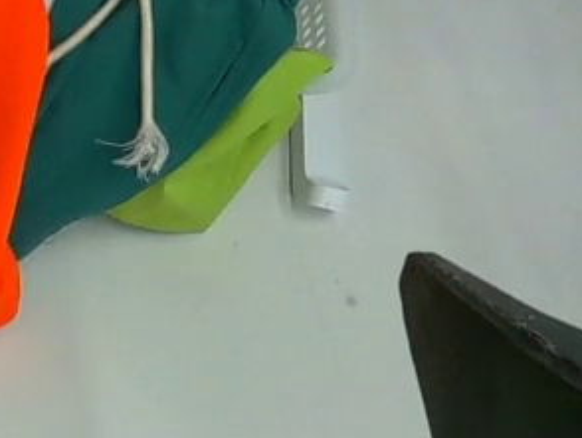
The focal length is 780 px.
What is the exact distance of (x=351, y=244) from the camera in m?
0.508

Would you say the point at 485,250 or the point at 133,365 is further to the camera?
the point at 485,250

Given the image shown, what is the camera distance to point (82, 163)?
36.2 cm

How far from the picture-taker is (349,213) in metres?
0.520

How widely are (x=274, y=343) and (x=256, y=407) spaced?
0.131 feet

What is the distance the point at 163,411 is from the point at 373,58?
1.077 ft

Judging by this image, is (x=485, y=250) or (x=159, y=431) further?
(x=485, y=250)

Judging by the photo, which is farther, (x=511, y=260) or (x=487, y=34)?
(x=487, y=34)

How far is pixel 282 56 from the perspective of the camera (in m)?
0.403

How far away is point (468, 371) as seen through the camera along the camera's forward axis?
0.395 feet

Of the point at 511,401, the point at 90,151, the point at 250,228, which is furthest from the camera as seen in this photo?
the point at 250,228

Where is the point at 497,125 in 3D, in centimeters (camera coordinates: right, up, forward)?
(15.6, 7.2, 61.5)

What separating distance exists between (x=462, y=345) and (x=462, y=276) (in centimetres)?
1.4

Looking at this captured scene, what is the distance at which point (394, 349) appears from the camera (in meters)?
0.480

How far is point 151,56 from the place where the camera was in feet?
1.192

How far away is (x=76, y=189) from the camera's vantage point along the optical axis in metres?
0.371

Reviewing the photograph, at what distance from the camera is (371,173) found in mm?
546

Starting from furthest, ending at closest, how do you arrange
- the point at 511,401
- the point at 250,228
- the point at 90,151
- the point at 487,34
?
the point at 487,34 > the point at 250,228 > the point at 90,151 > the point at 511,401

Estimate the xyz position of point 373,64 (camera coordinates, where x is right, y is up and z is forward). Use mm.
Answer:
(61, 120, 605)

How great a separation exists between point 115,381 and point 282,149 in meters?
0.196

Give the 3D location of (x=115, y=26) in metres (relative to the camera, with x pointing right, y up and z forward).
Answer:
(-0.083, 0.091, 0.355)

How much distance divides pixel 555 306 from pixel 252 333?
0.216 m

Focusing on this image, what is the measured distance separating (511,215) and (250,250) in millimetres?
204
